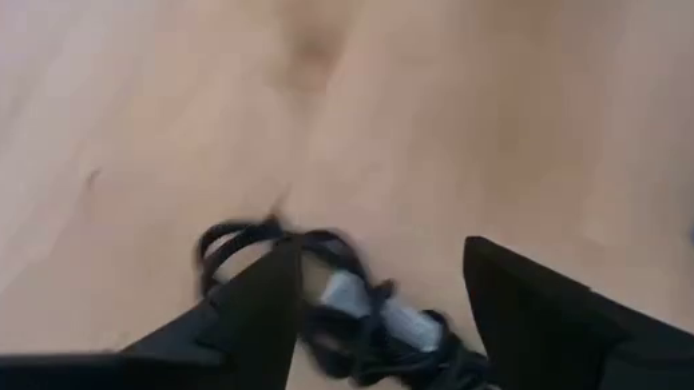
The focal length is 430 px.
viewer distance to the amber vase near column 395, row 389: Not in view.
coil in view: Yes.
